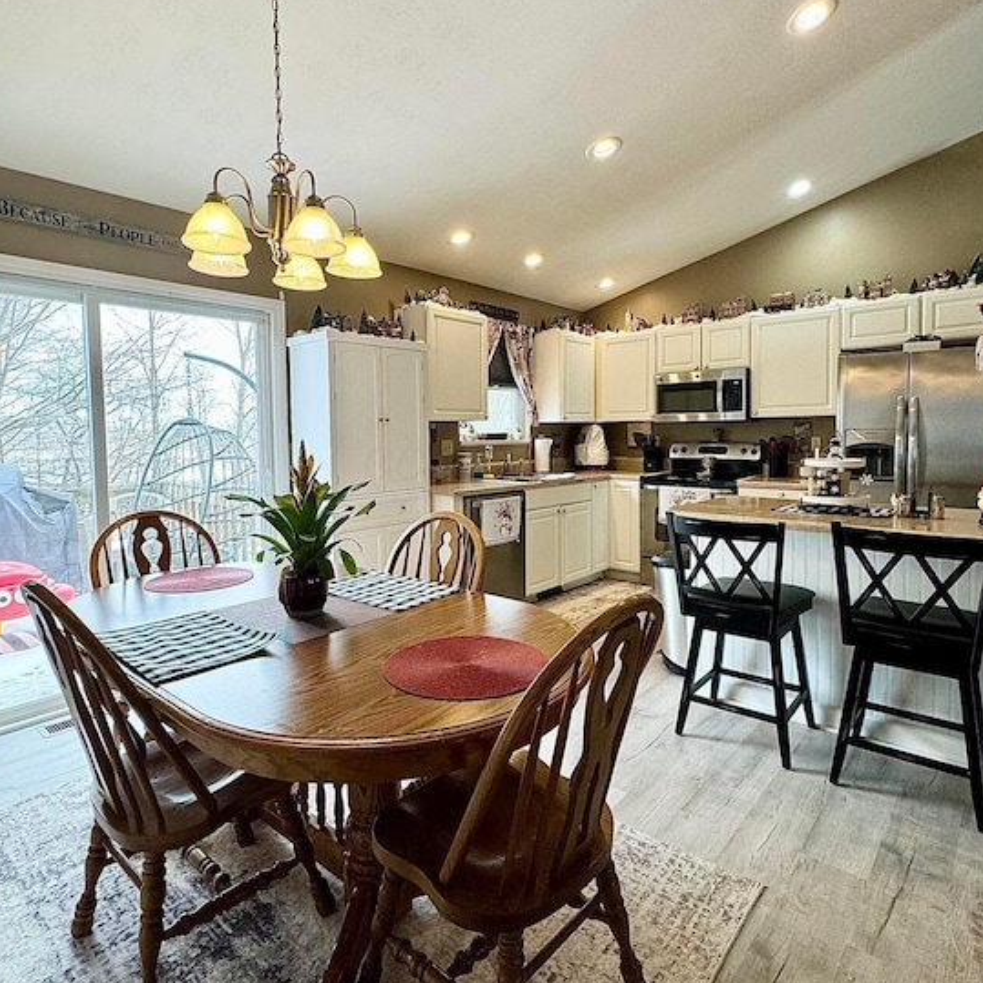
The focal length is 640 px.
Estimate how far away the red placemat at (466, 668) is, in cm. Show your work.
Edge pixels: (384, 668), (542, 668)
Real size: about 37.0 cm
Apparent size = 542 - 384 = 158 px
Distance = focal length * real size / apparent size = 640 * 37.0 / 158 = 149.9 cm
